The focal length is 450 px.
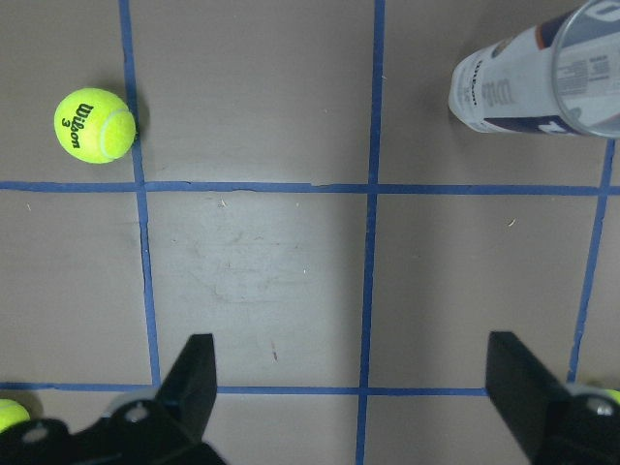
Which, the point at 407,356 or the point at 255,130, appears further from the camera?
the point at 407,356

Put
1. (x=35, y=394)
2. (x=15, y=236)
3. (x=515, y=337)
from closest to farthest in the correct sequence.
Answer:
(x=515, y=337) → (x=15, y=236) → (x=35, y=394)

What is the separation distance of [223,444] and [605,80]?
0.528 m

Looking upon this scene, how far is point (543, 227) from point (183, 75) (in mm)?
398

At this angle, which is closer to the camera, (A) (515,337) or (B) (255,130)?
(A) (515,337)

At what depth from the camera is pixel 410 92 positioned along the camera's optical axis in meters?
0.441

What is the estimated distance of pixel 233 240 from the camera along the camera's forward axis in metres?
0.480

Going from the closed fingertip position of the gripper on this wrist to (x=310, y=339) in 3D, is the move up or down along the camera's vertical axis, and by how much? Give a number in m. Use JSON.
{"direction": "down", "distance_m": 0.084}

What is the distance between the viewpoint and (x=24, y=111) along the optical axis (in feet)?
1.463

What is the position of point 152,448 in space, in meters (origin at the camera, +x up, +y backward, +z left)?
(-0.041, -0.085, 0.031)

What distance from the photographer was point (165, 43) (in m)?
0.430

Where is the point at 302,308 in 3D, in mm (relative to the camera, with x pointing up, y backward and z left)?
(-86, -500, 17)

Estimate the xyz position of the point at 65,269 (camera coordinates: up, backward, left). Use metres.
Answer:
(-0.042, -0.489, 0.273)

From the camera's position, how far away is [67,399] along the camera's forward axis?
531 mm

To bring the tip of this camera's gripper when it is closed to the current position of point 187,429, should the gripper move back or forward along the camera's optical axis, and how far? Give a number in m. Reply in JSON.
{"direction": "back", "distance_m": 0.049}

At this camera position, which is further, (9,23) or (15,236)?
(15,236)

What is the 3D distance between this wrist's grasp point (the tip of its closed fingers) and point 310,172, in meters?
0.319

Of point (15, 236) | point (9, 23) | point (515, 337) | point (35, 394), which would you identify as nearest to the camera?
point (515, 337)

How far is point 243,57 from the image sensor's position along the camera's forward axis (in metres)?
0.433

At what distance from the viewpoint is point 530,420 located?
114 millimetres

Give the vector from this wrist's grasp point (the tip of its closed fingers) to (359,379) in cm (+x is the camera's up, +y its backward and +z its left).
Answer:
(-13.3, -36.4, -3.7)

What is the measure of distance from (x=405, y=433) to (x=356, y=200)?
292mm

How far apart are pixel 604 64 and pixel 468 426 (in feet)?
1.448

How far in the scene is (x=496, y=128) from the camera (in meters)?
0.373

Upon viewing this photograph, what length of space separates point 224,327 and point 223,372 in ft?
0.185

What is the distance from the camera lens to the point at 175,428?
9.5 cm

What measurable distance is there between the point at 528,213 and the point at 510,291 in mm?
87
